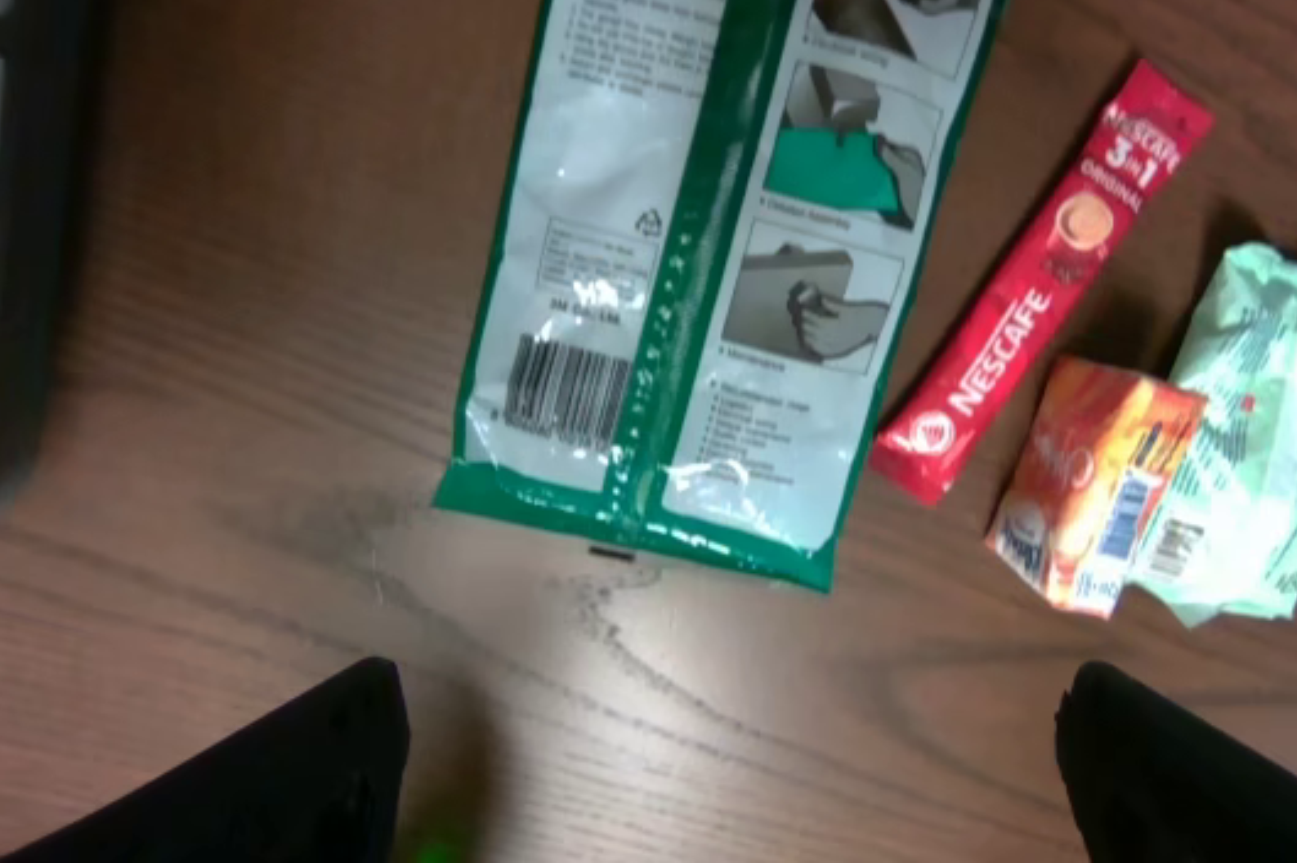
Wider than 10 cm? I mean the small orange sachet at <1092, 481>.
no
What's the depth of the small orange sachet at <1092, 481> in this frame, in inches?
about 9.3 in
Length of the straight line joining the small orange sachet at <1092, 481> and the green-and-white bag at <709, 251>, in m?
about 0.134 m
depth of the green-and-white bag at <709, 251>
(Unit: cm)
about 24.6 cm
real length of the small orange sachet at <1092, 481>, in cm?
about 7.3 cm
